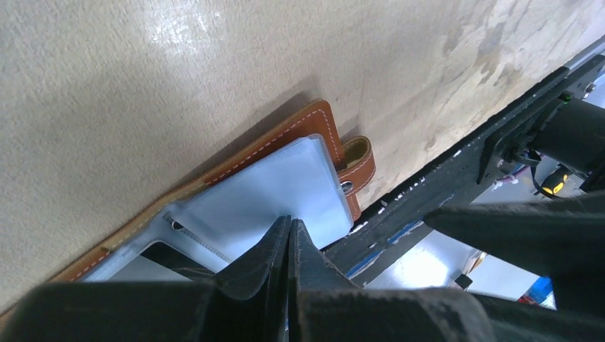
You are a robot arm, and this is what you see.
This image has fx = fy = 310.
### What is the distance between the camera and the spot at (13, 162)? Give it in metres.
0.083 metres

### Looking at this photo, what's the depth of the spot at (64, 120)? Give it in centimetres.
8.5 centimetres

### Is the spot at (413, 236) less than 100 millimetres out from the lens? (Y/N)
N

